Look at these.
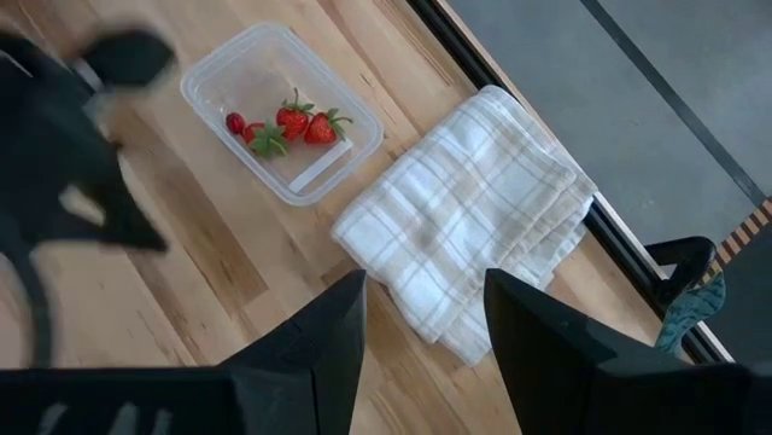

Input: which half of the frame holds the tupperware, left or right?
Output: left
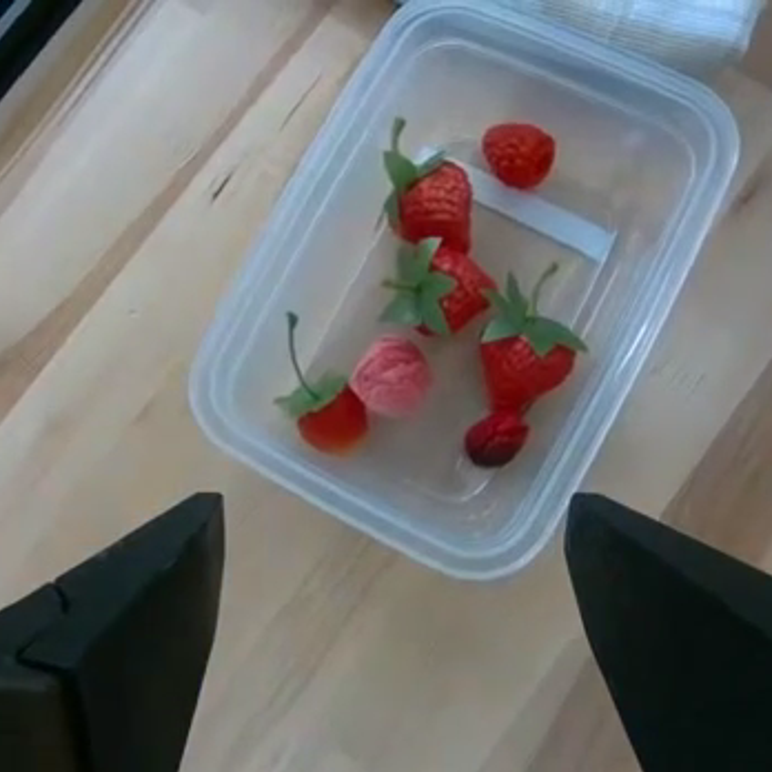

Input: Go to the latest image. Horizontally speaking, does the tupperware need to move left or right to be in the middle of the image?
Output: left
